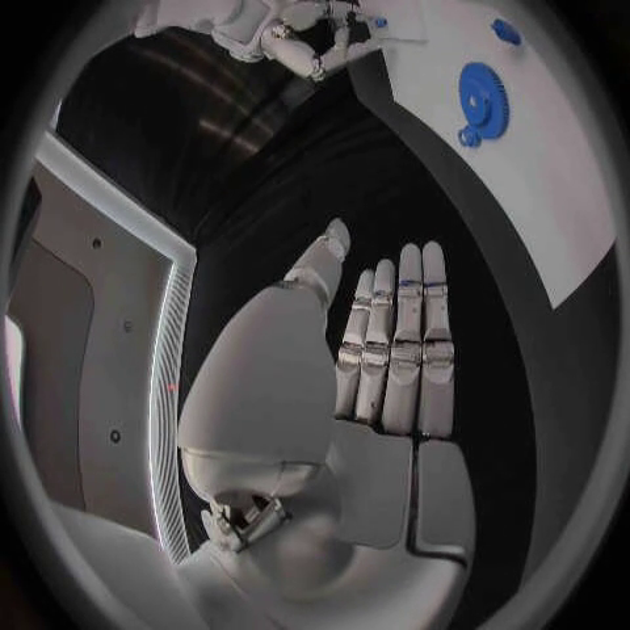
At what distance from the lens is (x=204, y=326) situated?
3.793 feet

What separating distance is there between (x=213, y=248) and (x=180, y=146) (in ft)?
2.380

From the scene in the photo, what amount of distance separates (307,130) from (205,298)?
48.40 inches

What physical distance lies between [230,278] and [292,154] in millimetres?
817

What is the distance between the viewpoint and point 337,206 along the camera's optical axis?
0.791 meters

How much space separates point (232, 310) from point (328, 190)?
767mm

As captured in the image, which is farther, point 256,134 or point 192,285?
point 192,285

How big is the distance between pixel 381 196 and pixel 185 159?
1.305m

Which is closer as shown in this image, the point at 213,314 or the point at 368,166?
the point at 368,166

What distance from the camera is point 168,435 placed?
98.7cm

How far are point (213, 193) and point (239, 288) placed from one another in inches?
29.69

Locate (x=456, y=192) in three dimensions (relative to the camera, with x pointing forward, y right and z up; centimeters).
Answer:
(19.9, 21.1, 15.0)

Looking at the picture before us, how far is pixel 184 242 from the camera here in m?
1.408

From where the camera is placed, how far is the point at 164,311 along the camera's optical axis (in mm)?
1187

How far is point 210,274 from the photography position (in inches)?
49.68

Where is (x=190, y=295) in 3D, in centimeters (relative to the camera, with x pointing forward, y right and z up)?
(139.2, -116.0, 14.2)

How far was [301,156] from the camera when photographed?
3.358 ft

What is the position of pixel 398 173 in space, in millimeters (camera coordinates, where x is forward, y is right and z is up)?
(656, 360, 506)

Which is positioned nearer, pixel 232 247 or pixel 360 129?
pixel 360 129

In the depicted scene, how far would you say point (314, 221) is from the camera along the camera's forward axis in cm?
84.2

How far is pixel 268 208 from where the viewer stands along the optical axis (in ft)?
3.483
